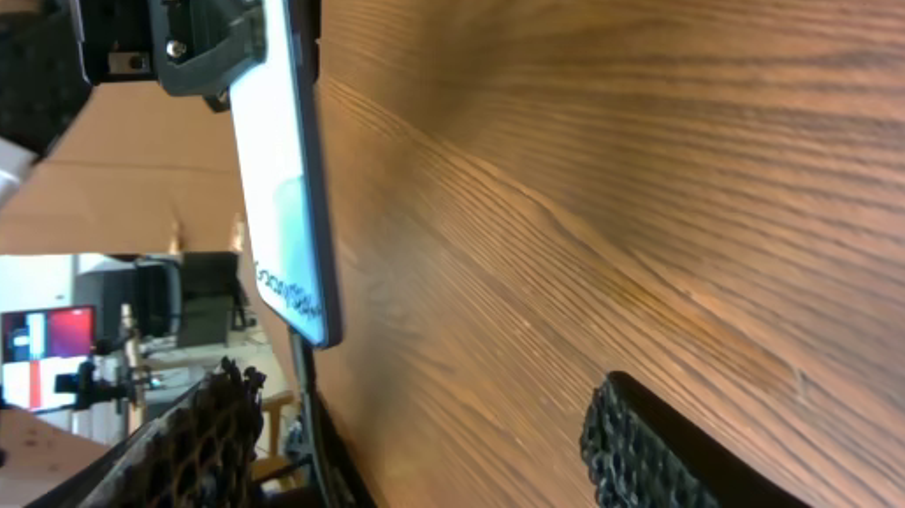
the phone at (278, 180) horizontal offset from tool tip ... left by 5 centimetres
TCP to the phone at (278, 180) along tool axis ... 10 centimetres
